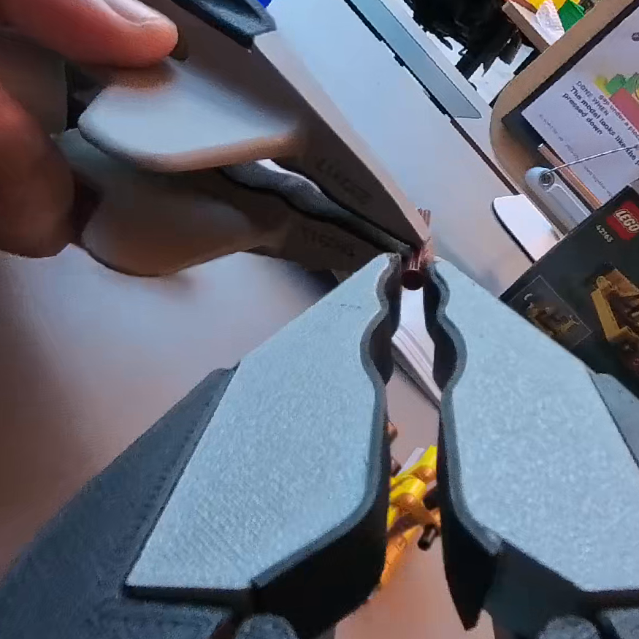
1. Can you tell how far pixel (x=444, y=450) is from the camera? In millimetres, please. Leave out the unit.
81
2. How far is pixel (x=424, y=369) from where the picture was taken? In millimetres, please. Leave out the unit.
304
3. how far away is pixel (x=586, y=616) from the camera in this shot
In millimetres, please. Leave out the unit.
59
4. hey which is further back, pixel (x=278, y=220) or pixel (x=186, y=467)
pixel (x=278, y=220)
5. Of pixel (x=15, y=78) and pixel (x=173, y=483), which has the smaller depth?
pixel (x=173, y=483)
